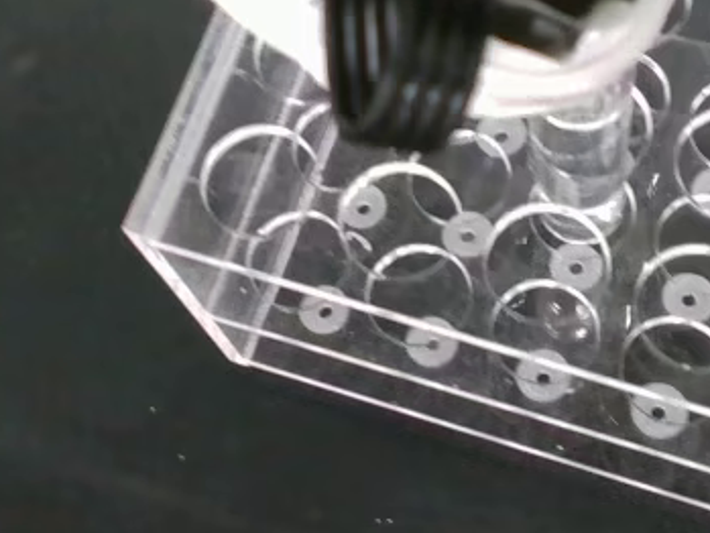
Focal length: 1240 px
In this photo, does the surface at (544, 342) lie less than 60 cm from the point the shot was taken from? yep
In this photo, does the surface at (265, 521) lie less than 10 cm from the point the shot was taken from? nope
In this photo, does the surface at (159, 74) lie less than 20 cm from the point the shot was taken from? nope
